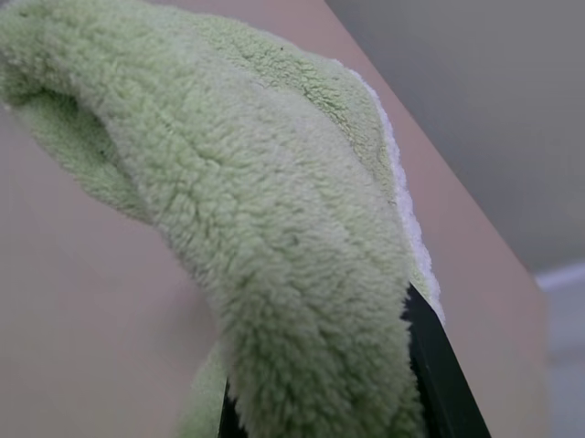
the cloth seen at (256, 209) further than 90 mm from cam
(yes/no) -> No.
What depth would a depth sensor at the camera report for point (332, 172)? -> Roughly 64 mm from the viewpoint.
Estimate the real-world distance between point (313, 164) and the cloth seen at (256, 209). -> Looks like 14 mm.
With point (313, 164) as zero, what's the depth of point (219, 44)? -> Point (219, 44) sits 28 mm further back.
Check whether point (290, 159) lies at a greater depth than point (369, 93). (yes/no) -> No.
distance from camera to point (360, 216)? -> Estimated at 62 mm.
